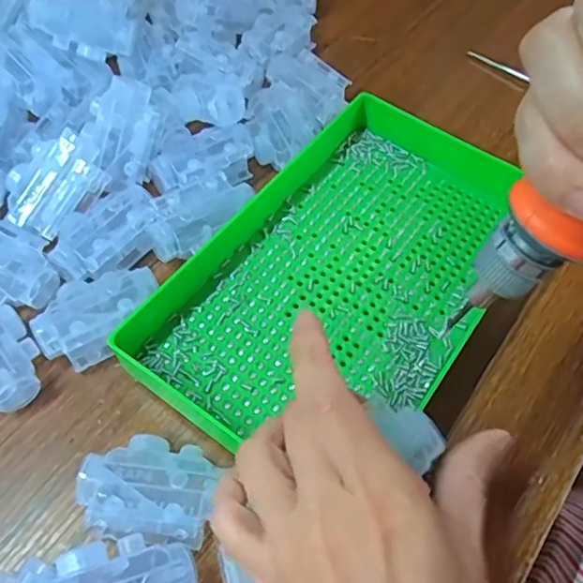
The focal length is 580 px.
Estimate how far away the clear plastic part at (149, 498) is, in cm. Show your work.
Endpoints: (78, 472), (211, 505)
Physical size ≈ 6.6 cm
Apparent size = √((211 - 78)² + (505 - 472)²) = 137 px
Depth = focal length · physical size / apparent size = 580 · 6.6 / 137 = 27.9 cm
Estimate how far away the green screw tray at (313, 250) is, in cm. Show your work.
Endpoints: (202, 431), (491, 155)
Physical size ≈ 24.0 cm
Apparent size = √((491 - 202)² + (431 - 155)²) = 400 px
Depth = focal length · physical size / apparent size = 580 · 24.0 / 400 = 34.8 cm
